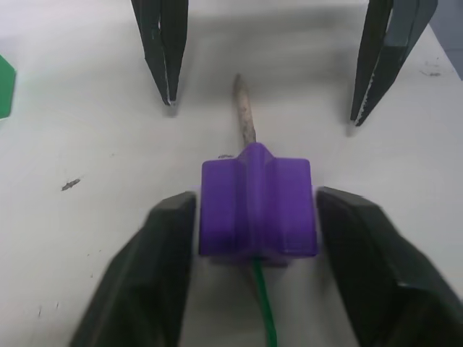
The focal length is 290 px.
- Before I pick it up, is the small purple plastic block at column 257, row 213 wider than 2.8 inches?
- no
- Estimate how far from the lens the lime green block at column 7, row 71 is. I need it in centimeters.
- 13.3 centimeters.
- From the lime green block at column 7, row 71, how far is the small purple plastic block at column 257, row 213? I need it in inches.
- I'd say 5.5 inches.
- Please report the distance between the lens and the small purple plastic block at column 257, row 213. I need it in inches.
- Depth: 2.9 inches.
